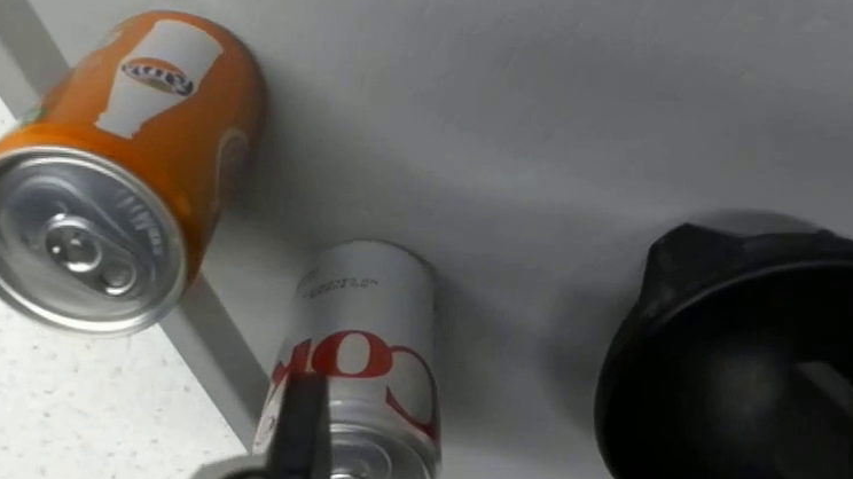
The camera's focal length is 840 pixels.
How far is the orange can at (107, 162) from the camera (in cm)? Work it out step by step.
Physical size ≈ 5.0 cm
Edges: (19, 123), (218, 212)
Size in pixels = √((218 − 19)² + (212 − 123)²) = 218 px
Distance = focal length × physical size / size in pixels = 840 × 5.0 / 218 = 19.3 cm
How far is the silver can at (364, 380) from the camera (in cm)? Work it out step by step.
Physical size ≈ 5.2 cm
Edges: (277, 359), (437, 399)
Size in pixels = √((437 − 277)² + (399 − 359)²) = 165 px
Distance = focal length × physical size / size in pixels = 840 × 5.2 / 165 = 26.5 cm
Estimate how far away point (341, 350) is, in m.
0.257
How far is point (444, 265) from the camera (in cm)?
32.4
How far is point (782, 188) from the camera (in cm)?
30.0
